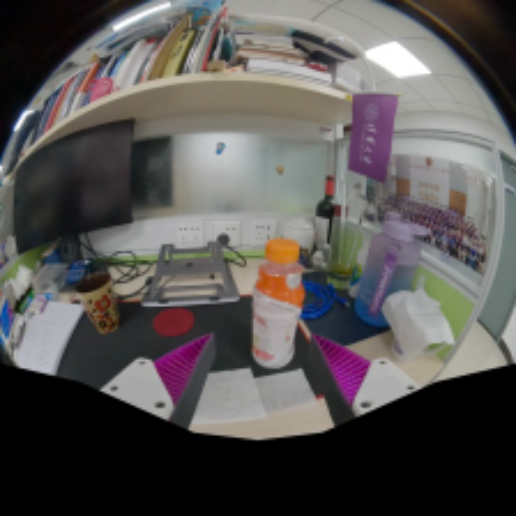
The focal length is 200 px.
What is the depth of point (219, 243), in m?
0.565
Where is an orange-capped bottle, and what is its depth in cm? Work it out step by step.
Location: (277, 316)
Edges: (252, 302), (302, 302)
Size in pixels = 302 - 252 = 50 px
True size ≈ 5.9 cm
Distance = focal length * true size / size in pixels = 200 * 5.9 / 50 = 23.6 cm
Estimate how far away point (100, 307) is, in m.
0.267
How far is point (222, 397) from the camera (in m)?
0.224
